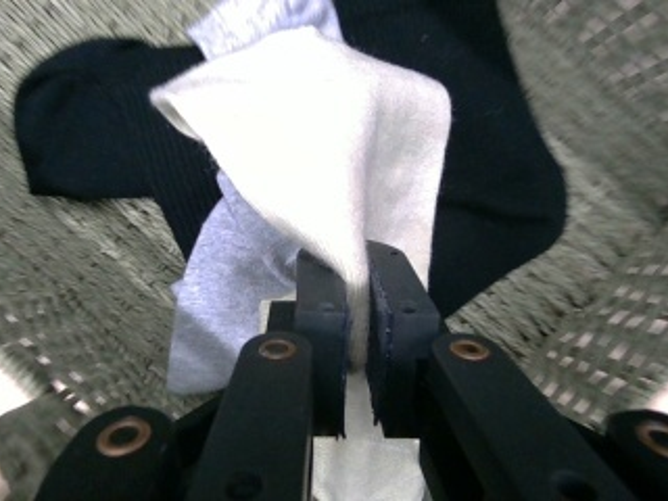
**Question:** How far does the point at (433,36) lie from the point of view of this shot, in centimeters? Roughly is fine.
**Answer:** roughly 21 cm

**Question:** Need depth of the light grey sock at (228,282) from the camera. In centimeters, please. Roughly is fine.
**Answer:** roughly 19 cm

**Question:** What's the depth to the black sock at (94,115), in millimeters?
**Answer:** roughly 200 mm

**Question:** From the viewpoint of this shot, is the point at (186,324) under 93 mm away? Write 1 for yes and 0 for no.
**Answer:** 0

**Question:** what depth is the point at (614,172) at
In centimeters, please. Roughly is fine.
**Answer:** roughly 22 cm

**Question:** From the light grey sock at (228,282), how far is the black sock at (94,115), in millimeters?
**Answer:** roughly 100 mm

